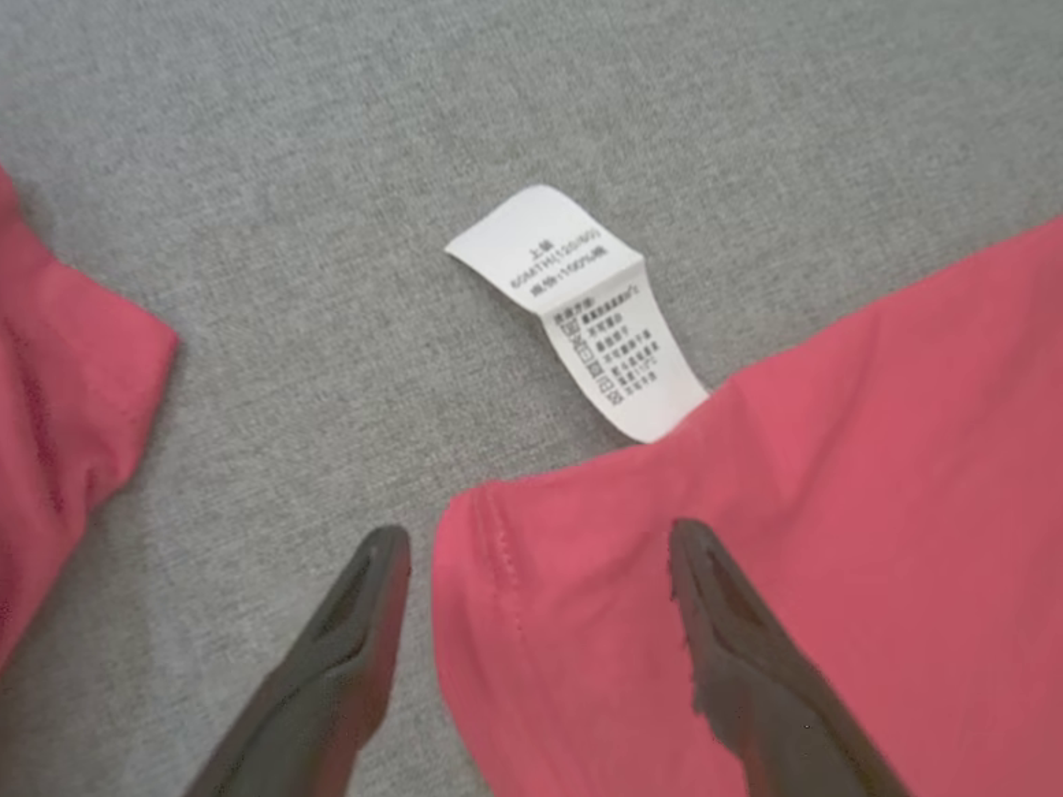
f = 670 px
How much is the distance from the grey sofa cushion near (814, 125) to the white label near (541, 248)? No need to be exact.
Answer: About 0.07m
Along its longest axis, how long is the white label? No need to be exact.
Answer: About 0.06m
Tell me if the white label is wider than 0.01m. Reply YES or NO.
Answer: YES
